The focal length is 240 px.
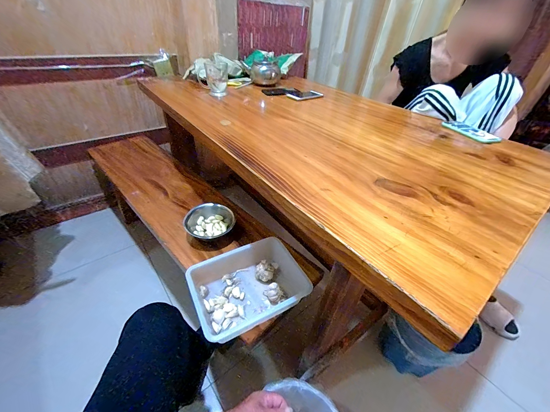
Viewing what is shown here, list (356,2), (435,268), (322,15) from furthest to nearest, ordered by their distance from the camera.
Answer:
(322,15), (356,2), (435,268)

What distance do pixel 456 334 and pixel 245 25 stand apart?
1604 mm

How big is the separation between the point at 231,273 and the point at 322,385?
1.777 feet

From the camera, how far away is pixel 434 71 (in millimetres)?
1023

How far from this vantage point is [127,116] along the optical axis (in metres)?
1.401

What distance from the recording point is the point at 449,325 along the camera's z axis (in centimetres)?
26.0

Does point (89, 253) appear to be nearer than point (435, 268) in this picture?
No

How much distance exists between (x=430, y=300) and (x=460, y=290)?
4.6 cm

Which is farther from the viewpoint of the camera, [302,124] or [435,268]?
[302,124]

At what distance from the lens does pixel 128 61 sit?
1.213 m

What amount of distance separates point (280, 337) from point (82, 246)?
3.453 feet

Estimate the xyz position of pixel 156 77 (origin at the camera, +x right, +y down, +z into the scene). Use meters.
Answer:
(-0.649, -0.704, 1.309)

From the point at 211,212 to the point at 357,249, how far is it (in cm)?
60.2

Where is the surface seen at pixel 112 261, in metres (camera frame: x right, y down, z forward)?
(-0.800, 0.272, 1.177)

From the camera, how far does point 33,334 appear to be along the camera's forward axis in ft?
3.132

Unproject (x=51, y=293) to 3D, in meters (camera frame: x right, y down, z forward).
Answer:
(-0.964, 0.378, 1.028)

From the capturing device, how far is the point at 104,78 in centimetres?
119.3

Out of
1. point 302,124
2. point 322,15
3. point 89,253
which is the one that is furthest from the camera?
point 322,15

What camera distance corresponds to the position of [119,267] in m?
1.167

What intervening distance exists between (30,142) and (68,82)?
13.59 inches

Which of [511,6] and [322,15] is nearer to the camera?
[511,6]

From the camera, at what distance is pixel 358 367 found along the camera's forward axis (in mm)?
864

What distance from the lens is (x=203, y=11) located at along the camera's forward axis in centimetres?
118.9
